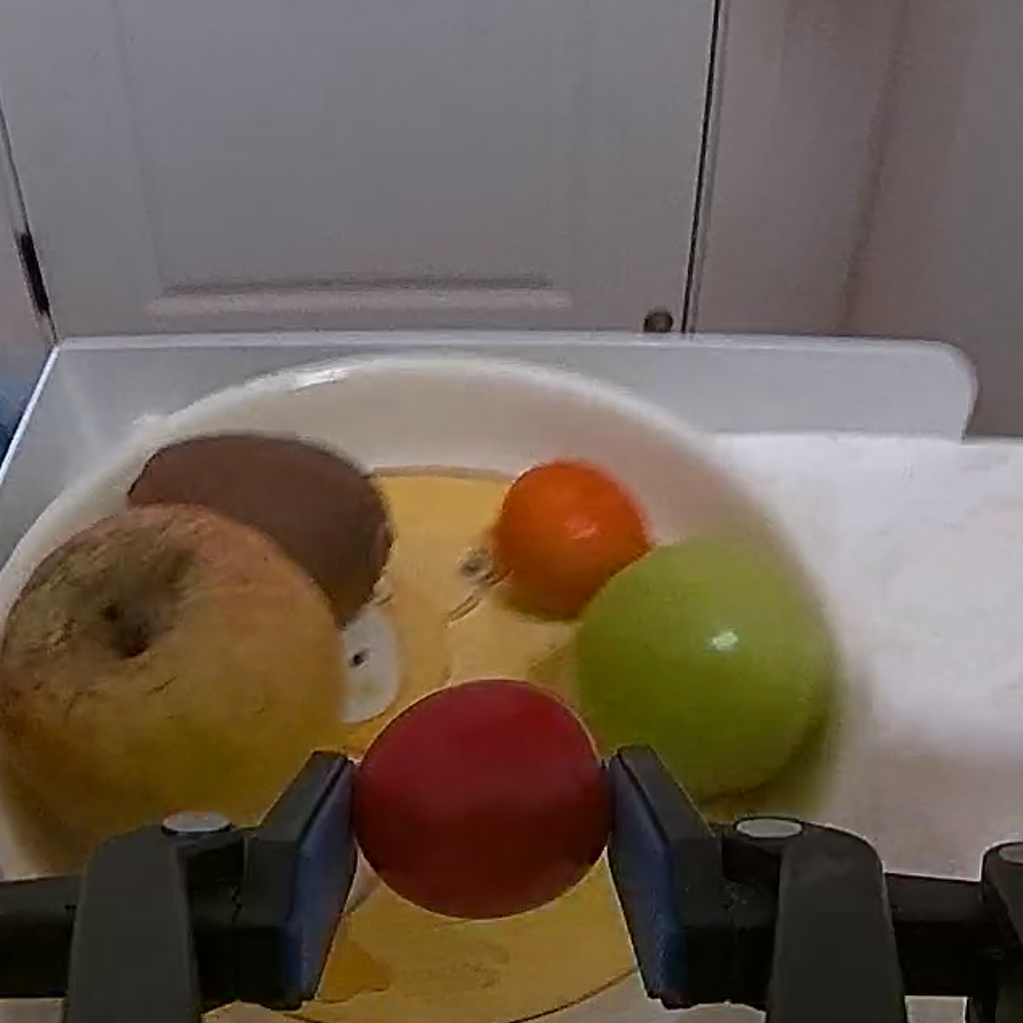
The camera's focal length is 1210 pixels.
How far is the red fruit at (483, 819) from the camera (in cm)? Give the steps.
True span ~ 2.9 cm
Edge pixels: (451, 688), (507, 915)
Apparent span = sqrt((507 - 451)**2 + (915 - 688)**2) = 234 px
Depth = focal length * true span / apparent span = 1210 * 2.9 / 234 = 15.0 cm
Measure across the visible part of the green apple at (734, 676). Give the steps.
True span ~ 5.5 cm
Edge pixels: (594, 601), (816, 720)
Apparent span = sqrt((816 - 594)**2 + (720 - 601)**2) = 252 px
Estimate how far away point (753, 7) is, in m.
1.119
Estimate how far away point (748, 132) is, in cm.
122.4
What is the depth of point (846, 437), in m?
0.355
